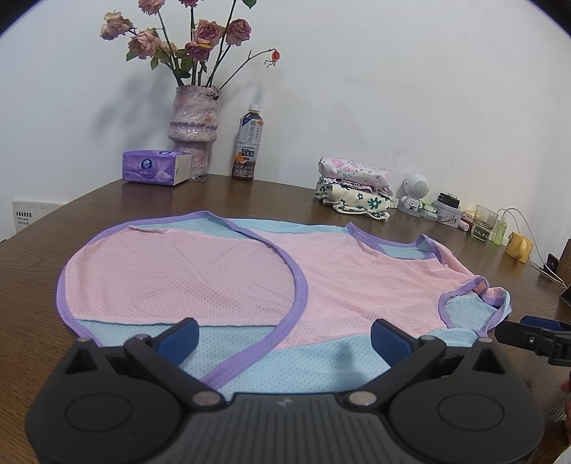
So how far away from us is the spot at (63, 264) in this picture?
around 196mm

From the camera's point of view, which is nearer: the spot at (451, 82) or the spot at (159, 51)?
the spot at (159, 51)

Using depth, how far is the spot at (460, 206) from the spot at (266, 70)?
around 824mm

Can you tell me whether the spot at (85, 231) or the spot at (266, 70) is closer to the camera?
the spot at (85, 231)

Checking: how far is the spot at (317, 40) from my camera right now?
around 581mm

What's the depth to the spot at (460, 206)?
around 836mm

